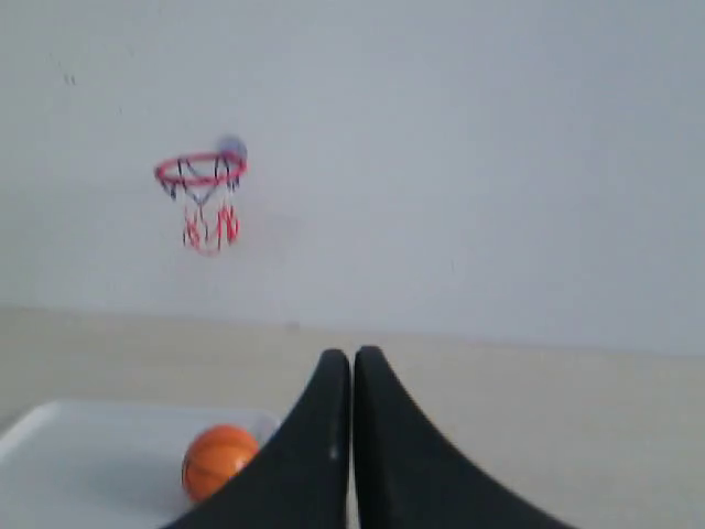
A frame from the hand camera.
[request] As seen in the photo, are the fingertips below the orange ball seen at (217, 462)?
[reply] no
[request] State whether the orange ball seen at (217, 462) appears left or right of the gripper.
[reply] left
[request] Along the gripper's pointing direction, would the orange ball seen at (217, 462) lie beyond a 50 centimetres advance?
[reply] no
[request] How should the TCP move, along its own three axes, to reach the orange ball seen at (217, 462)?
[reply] 9.7 centimetres left, 22.4 centimetres down and 22.5 centimetres forward
